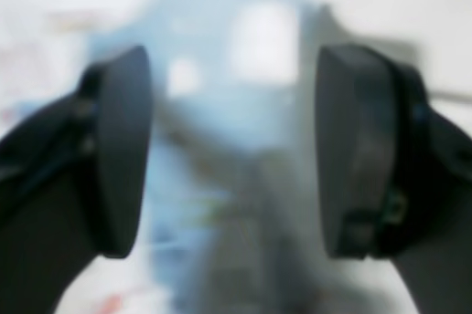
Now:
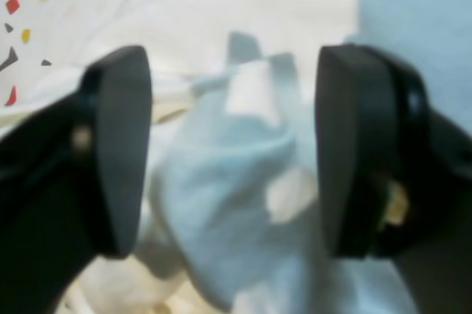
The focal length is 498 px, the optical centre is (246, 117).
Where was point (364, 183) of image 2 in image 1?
on the gripper
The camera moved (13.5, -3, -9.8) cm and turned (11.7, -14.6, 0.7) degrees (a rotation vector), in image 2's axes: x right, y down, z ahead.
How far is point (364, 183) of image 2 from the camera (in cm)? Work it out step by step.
Match in image 1: it moves with the camera, so can't triangulate
Depth by eye ≈ 8.5 cm
